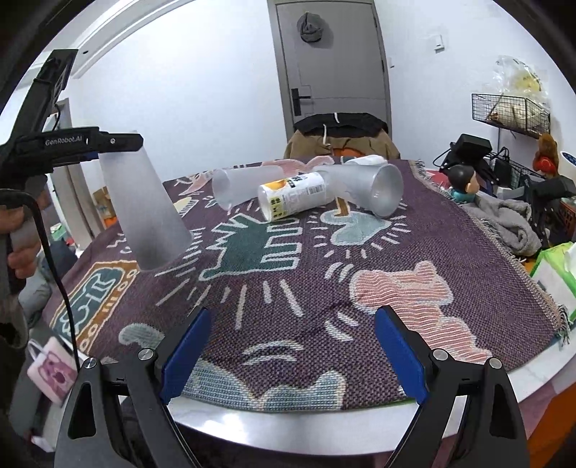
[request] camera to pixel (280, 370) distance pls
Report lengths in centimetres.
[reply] 15.6 centimetres
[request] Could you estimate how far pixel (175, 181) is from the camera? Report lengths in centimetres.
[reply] 64.1 centimetres
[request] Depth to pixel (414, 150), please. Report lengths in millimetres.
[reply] 1230 millimetres
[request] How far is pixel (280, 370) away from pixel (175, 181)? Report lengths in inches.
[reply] 27.1 inches
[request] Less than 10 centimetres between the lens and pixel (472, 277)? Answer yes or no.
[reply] no
